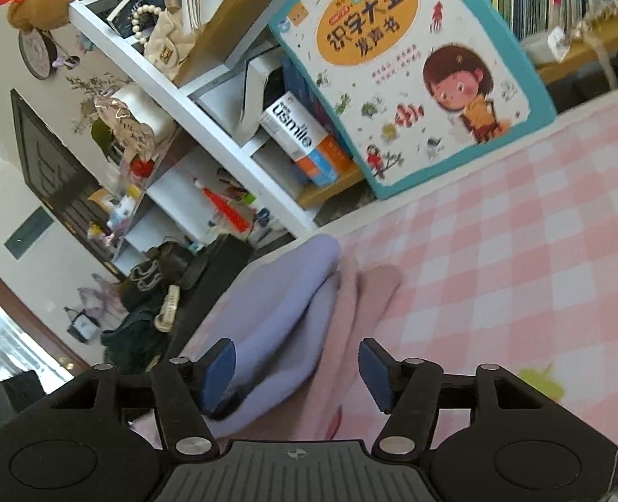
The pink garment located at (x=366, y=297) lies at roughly 27 cm from the camera.
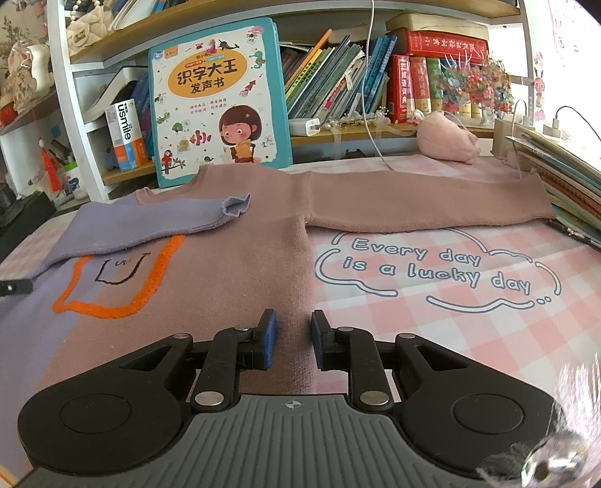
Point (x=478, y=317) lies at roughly 15 cm from the camera.
